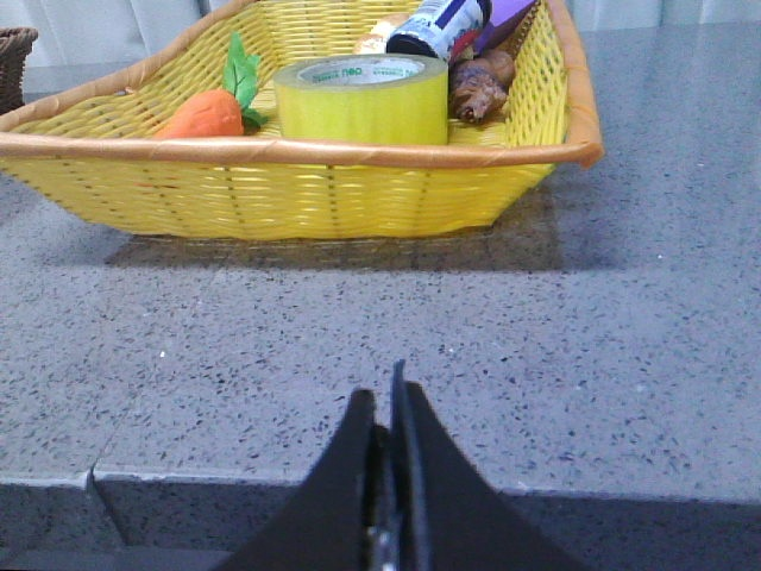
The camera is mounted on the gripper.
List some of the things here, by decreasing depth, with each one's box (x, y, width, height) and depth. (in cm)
brown toy: [449, 50, 67, 74], 41.1 cm
orange toy carrot: [153, 32, 113, 107], 39.6 cm
yellow tape roll: [273, 55, 175, 90], 33.1 cm
yellow woven basket: [0, 0, 603, 239], 25.2 cm

